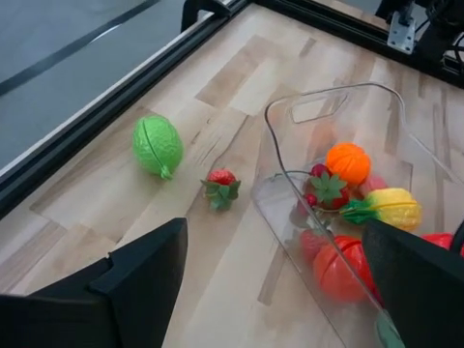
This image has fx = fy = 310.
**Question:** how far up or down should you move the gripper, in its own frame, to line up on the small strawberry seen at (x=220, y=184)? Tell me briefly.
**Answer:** Move 5.6 centimeters down.

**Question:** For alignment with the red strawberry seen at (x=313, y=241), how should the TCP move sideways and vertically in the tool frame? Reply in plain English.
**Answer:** Needs 5.0 centimeters right and 10.0 centimeters down to point at the red strawberry seen at (x=313, y=241).

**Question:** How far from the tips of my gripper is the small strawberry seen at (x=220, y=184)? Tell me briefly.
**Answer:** My estimate: 20.1 centimeters.

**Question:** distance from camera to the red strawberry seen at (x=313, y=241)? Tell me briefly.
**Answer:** About 29.1 centimeters from the camera.

